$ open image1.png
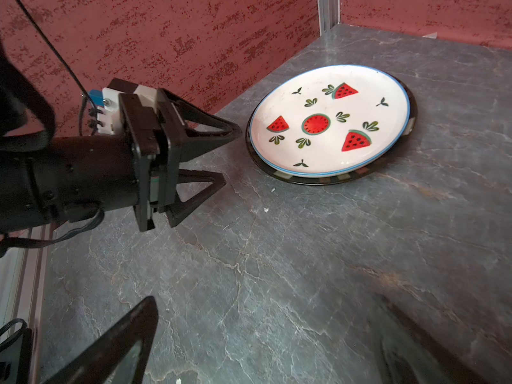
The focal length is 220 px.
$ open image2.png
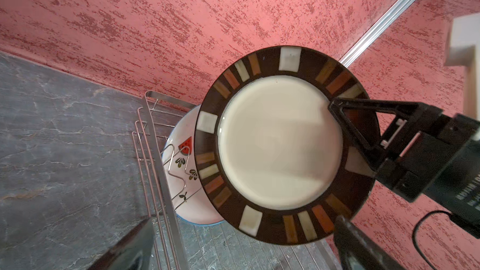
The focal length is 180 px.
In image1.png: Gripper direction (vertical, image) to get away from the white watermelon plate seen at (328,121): down.
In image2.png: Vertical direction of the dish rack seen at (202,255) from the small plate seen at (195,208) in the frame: down
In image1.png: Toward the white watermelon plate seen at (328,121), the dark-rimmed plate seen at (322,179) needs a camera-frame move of 0.025 m to the right, 0.077 m up and 0.055 m forward.
